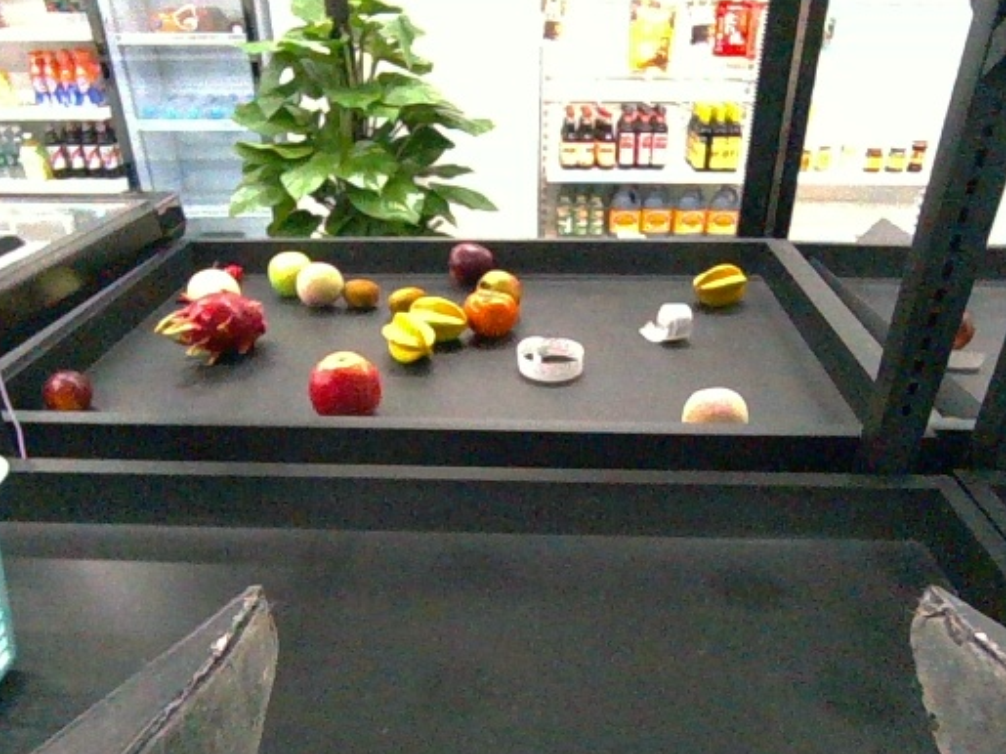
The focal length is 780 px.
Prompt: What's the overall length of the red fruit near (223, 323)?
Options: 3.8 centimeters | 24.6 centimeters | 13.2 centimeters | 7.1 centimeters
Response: 13.2 centimeters

